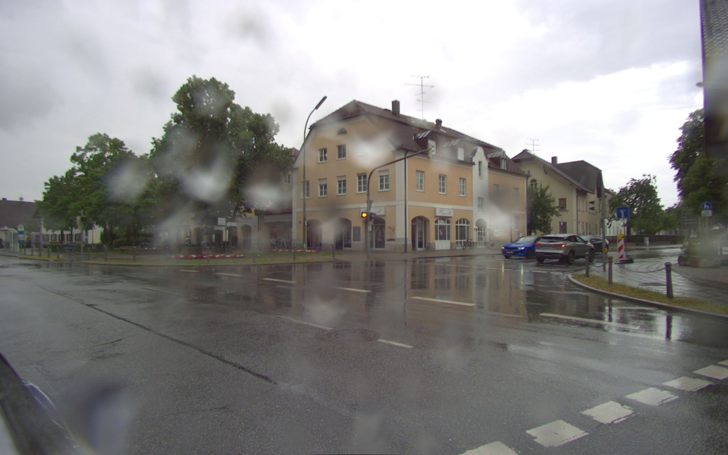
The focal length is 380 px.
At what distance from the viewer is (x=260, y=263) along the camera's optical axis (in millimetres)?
22465

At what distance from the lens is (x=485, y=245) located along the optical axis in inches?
1475

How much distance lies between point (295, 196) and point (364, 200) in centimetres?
835

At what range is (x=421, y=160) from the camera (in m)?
31.3

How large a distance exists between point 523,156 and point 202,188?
47902mm

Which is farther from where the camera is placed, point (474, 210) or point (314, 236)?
point (314, 236)

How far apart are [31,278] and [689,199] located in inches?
1335

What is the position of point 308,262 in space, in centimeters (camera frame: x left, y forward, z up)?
(304, 2284, -212)

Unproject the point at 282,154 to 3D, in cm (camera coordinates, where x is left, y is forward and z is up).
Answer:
(624, 3118, 571)

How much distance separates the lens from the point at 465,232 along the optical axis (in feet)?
129

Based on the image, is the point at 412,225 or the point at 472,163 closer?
the point at 412,225

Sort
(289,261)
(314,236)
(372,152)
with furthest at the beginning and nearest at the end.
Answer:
(314,236) → (372,152) → (289,261)

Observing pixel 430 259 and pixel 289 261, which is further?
pixel 430 259

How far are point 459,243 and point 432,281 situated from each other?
5.02m

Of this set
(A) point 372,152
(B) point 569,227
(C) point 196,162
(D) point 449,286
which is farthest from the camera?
(B) point 569,227

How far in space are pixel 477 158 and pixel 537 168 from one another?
82.0 ft

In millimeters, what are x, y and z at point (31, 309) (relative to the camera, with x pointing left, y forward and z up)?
(6462, 7478, -1608)

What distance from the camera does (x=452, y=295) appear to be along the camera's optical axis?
33.0 meters

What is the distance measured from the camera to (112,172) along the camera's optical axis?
39618 millimetres

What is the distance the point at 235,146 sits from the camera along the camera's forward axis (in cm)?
2887

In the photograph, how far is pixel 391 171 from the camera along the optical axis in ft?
99.4

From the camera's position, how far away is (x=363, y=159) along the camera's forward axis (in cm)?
3209

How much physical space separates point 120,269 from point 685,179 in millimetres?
36088
